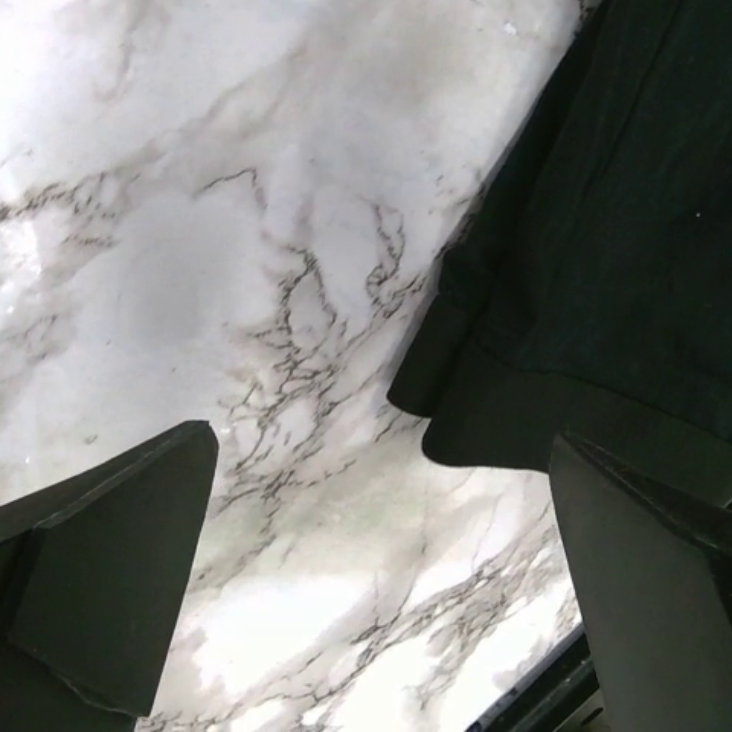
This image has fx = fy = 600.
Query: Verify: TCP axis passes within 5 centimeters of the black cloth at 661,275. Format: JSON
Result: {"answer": false}
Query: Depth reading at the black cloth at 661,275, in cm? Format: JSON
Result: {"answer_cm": 20.0}
